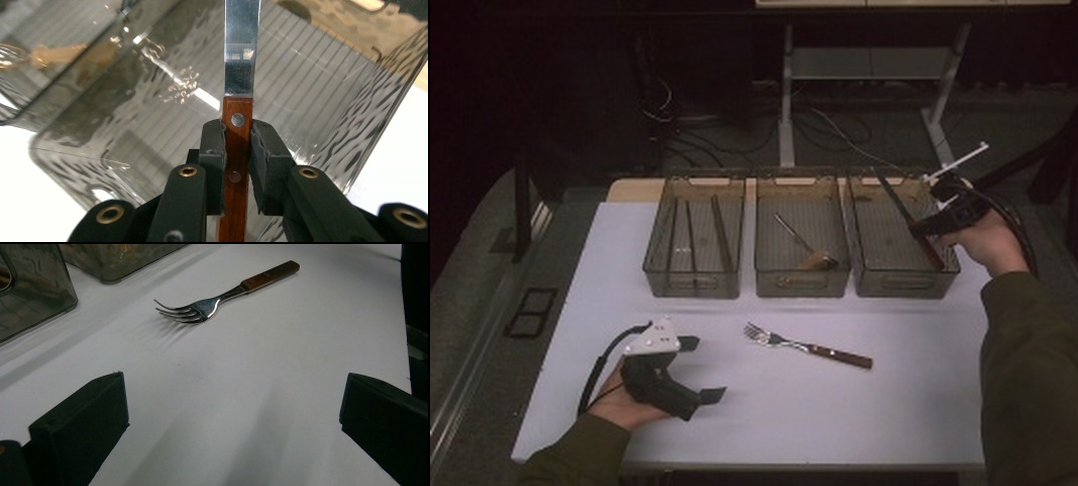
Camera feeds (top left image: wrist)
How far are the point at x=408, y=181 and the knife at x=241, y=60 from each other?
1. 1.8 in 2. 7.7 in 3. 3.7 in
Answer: 2. 7.7 in
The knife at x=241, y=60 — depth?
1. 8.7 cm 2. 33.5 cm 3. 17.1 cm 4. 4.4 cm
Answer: 1. 8.7 cm
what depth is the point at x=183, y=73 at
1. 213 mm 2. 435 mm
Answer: 1. 213 mm
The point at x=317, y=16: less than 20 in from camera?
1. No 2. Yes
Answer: 2. Yes
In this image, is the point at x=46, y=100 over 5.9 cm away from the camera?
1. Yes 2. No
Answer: 1. Yes
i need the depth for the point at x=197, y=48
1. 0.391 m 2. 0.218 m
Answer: 2. 0.218 m
